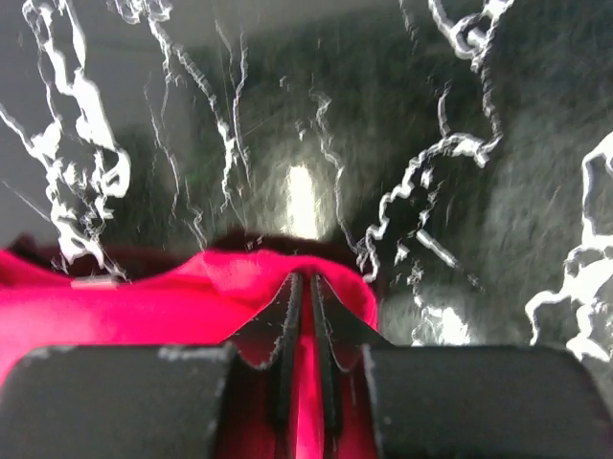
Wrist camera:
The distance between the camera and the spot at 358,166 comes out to 0.131 m.
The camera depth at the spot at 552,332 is 0.131 m.
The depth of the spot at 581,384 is 0.032 m.
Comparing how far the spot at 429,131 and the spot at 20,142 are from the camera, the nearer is the spot at 429,131.
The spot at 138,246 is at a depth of 0.176 m.
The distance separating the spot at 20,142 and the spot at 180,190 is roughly 0.088 m.
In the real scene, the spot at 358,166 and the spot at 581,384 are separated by 0.106 m, point to point.
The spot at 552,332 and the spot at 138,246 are 0.175 m apart.
